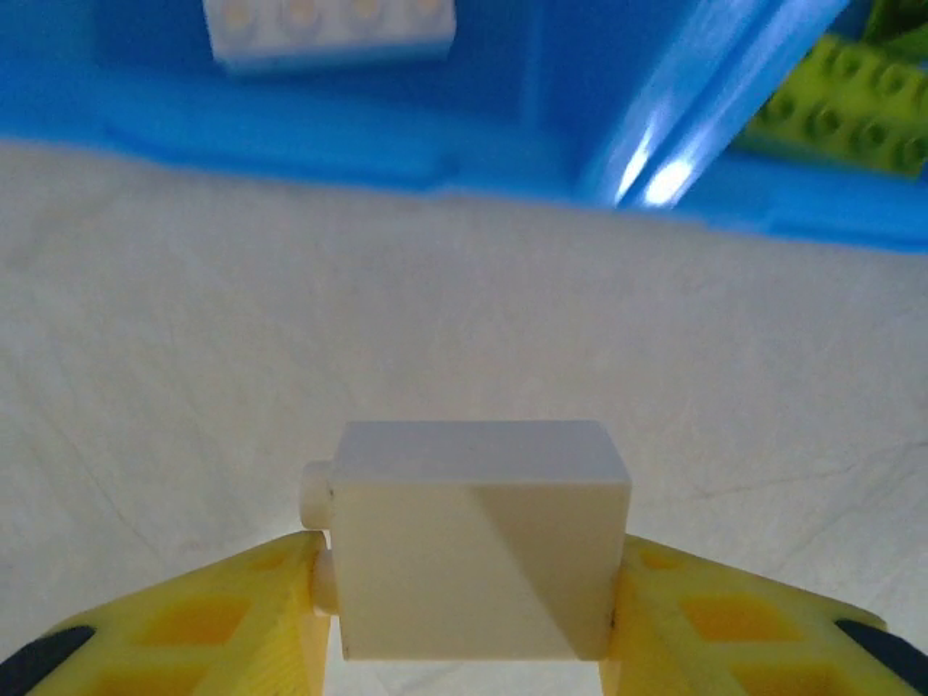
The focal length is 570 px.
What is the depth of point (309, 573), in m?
0.080
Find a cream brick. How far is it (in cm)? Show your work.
Position in the image: (326, 29)
Endpoints: (209, 37), (453, 37)
Apparent size = 453 - 209 = 244 px
Actual size ~ 6.3 cm
Depth = focal length * actual size / apparent size = 570 * 6.3 / 244 = 14.7 cm
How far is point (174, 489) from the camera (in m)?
0.189
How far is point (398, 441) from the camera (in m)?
0.082
